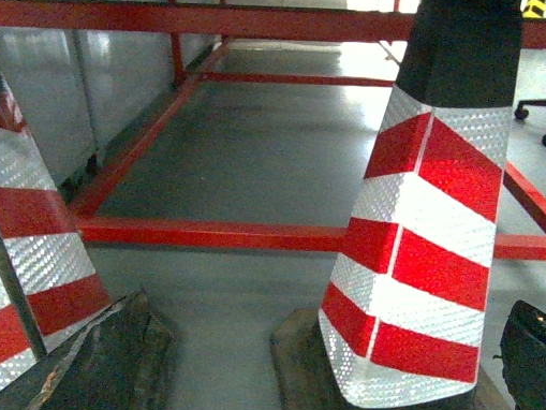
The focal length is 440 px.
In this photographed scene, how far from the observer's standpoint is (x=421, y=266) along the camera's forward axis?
1.674 ft

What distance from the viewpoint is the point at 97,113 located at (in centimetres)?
131.1

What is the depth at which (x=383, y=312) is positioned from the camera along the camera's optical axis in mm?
533

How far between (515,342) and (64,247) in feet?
1.86

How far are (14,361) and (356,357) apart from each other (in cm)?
41.3

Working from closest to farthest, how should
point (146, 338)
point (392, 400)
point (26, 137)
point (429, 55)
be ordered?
point (429, 55) < point (26, 137) < point (392, 400) < point (146, 338)

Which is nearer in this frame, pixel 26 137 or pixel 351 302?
pixel 26 137

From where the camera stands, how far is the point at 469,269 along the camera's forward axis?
52.4 cm

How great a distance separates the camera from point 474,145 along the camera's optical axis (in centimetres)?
46.1

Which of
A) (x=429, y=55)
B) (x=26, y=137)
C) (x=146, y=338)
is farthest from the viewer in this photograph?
(x=146, y=338)

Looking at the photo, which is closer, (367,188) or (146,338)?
(367,188)

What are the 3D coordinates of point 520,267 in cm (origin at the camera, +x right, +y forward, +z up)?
(60.6, 102.9, -15.4)

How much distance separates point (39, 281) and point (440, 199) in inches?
18.52

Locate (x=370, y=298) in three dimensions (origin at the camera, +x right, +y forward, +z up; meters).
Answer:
(0.124, 0.541, -0.119)

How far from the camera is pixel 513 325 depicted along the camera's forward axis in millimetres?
96

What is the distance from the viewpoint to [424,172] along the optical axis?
0.47 meters

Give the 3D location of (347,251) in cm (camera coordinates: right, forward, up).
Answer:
(10.8, 62.8, -6.8)

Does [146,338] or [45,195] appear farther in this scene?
[146,338]

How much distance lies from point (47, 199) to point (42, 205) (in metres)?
0.01

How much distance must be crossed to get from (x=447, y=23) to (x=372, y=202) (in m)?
0.22

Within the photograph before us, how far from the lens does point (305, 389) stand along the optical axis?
0.70 m

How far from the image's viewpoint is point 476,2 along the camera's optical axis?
42.2cm

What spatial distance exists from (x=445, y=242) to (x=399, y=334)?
0.14m
